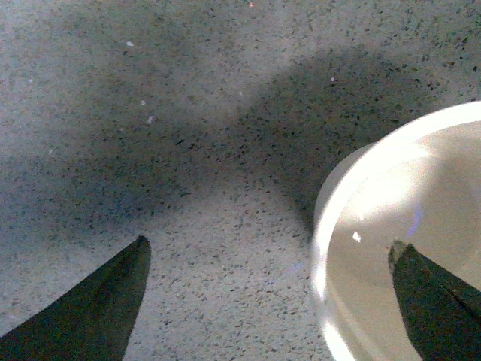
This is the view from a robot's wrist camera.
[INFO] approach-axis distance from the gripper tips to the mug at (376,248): 4.7 centimeters
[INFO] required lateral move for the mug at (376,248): right
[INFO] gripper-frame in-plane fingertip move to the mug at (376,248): right: 6.6 centimeters, then down: 4.2 centimeters
